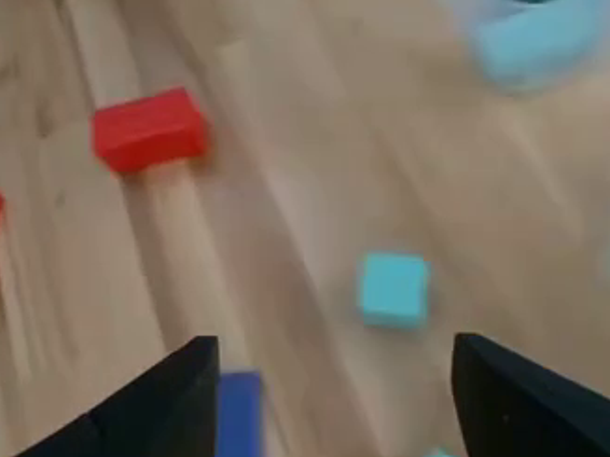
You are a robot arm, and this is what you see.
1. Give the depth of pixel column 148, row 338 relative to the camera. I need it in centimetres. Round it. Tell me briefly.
Approximately 33 centimetres.
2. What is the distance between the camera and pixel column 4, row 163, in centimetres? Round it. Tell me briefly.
39 centimetres or so.
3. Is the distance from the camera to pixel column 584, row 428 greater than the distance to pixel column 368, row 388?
no
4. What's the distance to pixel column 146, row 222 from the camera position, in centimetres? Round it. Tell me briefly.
It's roughly 36 centimetres from the lens.
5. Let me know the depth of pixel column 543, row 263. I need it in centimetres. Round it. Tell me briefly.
Its depth is about 31 centimetres.
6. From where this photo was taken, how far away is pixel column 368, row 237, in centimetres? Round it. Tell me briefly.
About 33 centimetres.
